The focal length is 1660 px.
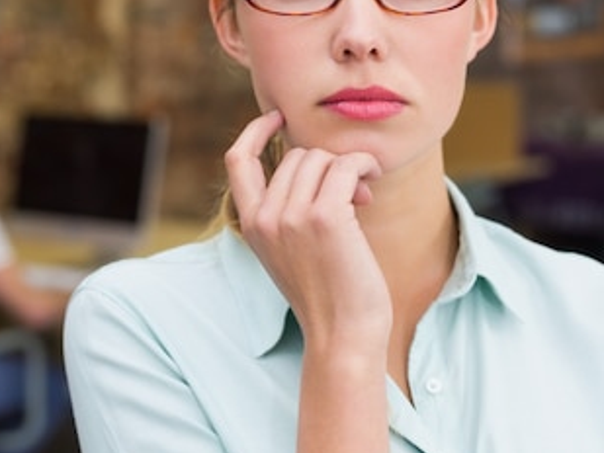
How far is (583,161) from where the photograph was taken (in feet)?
20.1

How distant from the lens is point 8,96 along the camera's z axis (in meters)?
5.94

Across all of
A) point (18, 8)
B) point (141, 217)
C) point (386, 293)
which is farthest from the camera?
point (18, 8)

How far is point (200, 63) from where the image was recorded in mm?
6502

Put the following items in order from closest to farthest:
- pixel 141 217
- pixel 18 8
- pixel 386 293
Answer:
pixel 386 293 < pixel 141 217 < pixel 18 8

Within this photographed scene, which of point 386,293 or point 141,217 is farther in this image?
point 141,217

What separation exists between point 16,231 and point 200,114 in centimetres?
129

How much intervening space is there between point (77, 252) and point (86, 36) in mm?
1156

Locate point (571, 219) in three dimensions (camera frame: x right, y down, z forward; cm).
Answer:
(101, -3, 619)

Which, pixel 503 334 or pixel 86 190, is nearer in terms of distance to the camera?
pixel 503 334

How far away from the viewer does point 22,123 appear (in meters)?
5.42

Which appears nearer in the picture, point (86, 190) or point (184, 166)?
point (86, 190)

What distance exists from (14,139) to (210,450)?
15.8 feet

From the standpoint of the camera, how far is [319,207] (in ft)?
4.08

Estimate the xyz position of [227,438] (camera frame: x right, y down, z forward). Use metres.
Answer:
(-0.06, 0.17, 1.30)

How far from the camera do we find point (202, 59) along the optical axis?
651cm

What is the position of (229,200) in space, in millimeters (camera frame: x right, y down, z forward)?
(-64, -23, 1464)

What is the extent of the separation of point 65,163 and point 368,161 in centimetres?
408

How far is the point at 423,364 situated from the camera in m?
1.39

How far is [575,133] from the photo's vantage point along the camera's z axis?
6.15 meters

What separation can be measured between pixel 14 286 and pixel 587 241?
2432 mm

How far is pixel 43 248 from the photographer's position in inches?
215

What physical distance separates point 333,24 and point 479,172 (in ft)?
16.5
